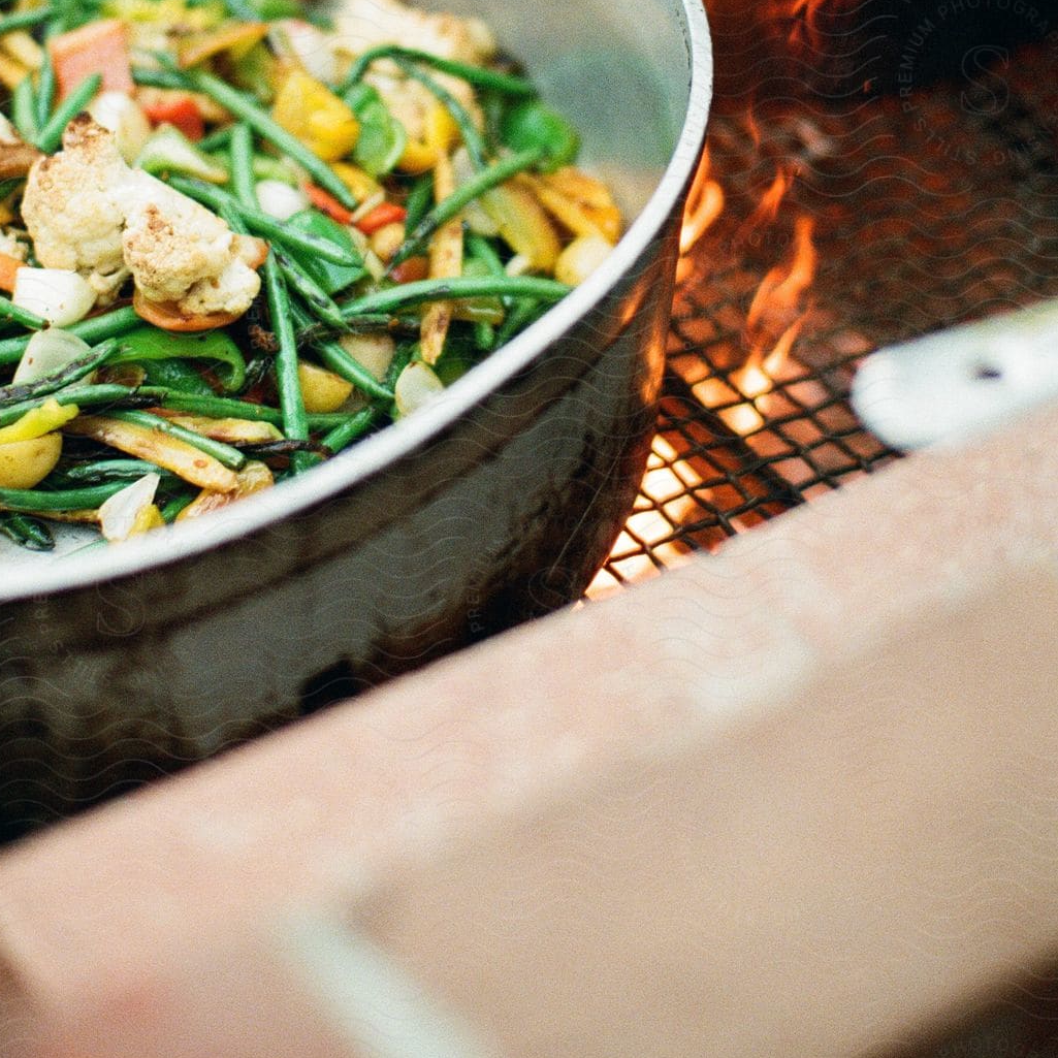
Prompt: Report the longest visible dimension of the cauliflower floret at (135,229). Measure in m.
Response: 0.091

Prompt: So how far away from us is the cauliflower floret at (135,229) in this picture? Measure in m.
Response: 0.871

